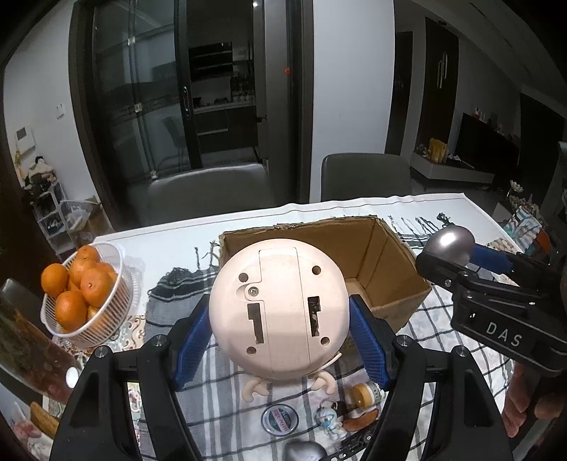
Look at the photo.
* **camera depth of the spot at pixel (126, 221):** 1.5 m
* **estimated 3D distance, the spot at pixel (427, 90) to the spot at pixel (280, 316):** 3.0 m
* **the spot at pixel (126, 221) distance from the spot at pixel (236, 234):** 1.7 m
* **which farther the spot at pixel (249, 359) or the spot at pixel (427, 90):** The spot at pixel (427, 90)
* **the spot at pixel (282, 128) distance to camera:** 1.4 m
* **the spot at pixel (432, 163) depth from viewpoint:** 2.0 m
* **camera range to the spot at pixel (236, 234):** 0.3 m
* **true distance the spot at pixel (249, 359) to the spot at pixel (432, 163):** 2.7 m
